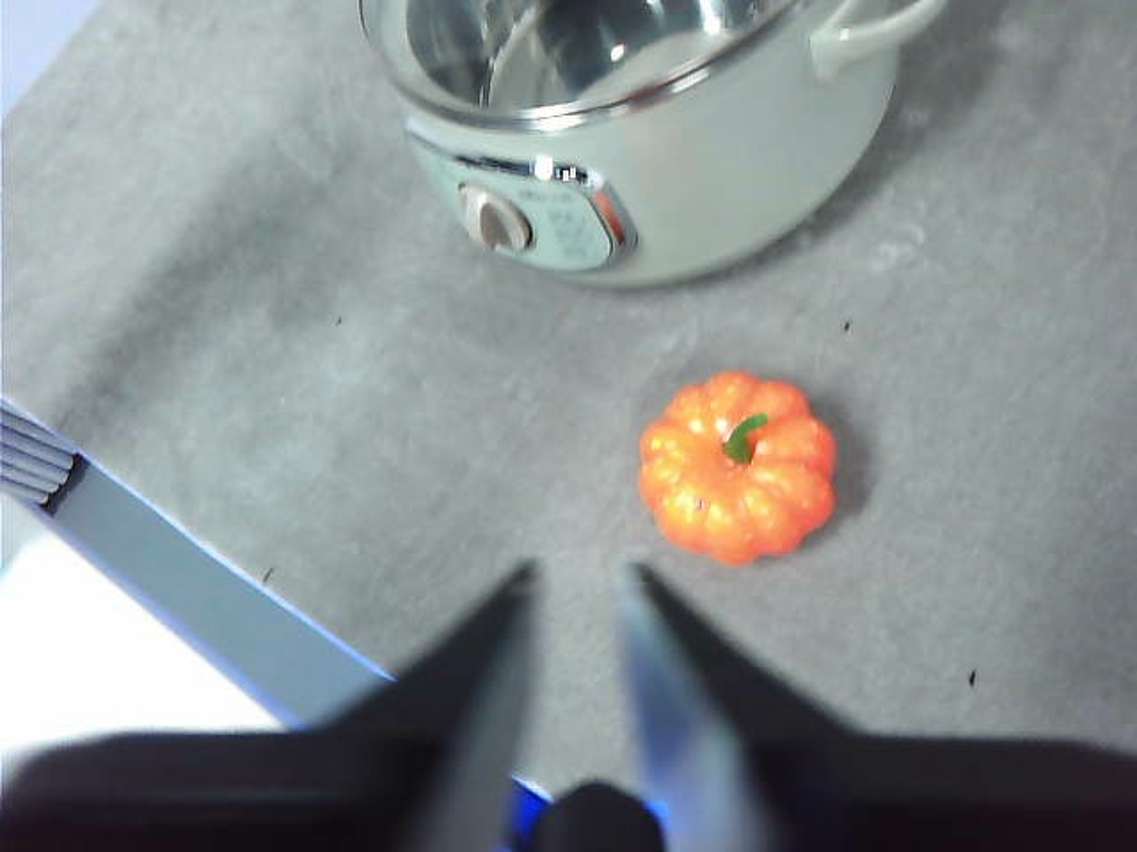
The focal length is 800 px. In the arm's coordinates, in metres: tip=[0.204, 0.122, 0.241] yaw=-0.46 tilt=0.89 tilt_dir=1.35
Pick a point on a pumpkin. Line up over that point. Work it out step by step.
Pumpkin: at (738, 465)
Spot straight below the gripper: (737, 740)
Offset right in the picture: about 0.014 m
Offset up in the picture: about 0.098 m
Picture right, in the arm's axes = (cos(yaw), sin(yaw)) = (cos(-0.46), sin(-0.46)) = (0.896, -0.444)
Picture up, in the arm's axes = (-sin(yaw), cos(yaw)) = (0.444, 0.896)
Move = offset right * picture right + offset up * picture up = 0.014 * (0.896, -0.444) + 0.098 * (0.444, 0.896) = (0.056, 0.082) m
Goal = tip + move = (0.204, 0.122) + (0.056, 0.082) = (0.260, 0.204) m
Length of the move = sqrt(0.056^2 + 0.082^2) = 0.099 m
Already lined up (within 0.02 m)? 0.099 >= 0.02, so no
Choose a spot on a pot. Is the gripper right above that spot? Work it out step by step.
Pot: at (711, 160)
Spot straight below the gripper: (737, 740)
Offset right in the picture: about 0.019 m (as if seen from straight overhead; perspective puts the point's pixel left of the landing spot)
Offset up in the picture: about 0.212 m
Picture right, in the arm's axes = (cos(yaw), sin(yaw)) = (cos(-0.46), sin(-0.46)) = (0.896, -0.444)
Picture up, in the arm's axes = (-sin(yaw), cos(yaw)) = (0.444, 0.896)
Move = offset right * picture right + offset up * picture up = 0.019 * (0.896, -0.444) + 0.212 * (0.444, 0.896) = (0.111, 0.182) m
Goal = tip + move = (0.204, 0.122) + (0.111, 0.182) = (0.315, 0.304) m
Length of the move = sqrt(0.111^2 + 0.182^2) = 0.213 m
Lined up (within 0.02 m)? 0.213 >= 0.02, so no
